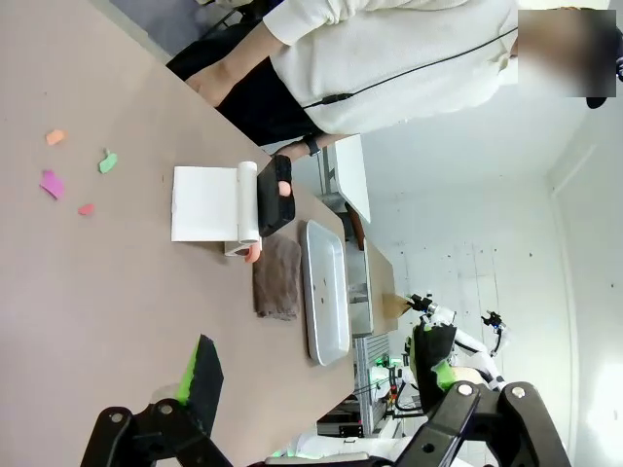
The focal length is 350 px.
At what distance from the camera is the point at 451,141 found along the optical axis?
336.1cm

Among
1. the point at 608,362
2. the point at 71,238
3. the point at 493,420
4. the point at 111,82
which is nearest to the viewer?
the point at 493,420

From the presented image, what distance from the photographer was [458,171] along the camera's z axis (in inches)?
154.02

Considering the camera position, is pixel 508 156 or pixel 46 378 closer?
pixel 46 378

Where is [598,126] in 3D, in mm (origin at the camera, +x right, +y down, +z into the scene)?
(2440, -1087, 2228)

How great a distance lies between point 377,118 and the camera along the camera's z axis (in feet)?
2.538

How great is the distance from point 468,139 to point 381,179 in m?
1.242

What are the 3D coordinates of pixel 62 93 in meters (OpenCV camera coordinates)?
(-0.259, -0.160, 0.264)

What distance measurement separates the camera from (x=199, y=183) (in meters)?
0.444

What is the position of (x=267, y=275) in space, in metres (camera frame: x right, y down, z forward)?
(-0.093, 0.044, 0.635)

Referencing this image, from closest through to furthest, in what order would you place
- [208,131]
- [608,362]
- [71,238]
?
[71,238] → [208,131] → [608,362]

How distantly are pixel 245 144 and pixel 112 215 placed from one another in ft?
1.194

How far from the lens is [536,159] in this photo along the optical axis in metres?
3.425

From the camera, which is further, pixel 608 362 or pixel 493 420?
pixel 608 362

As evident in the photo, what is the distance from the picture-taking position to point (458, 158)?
3.645 m

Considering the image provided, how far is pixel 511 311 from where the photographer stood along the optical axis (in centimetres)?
366.1

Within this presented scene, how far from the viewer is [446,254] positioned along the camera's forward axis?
4147mm

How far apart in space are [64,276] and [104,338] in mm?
75

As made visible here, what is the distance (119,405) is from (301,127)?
2.333 feet

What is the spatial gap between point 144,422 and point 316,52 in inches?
28.49

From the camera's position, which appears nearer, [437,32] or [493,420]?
[493,420]

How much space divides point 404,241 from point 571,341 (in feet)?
8.051

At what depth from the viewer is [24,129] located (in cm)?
22.4
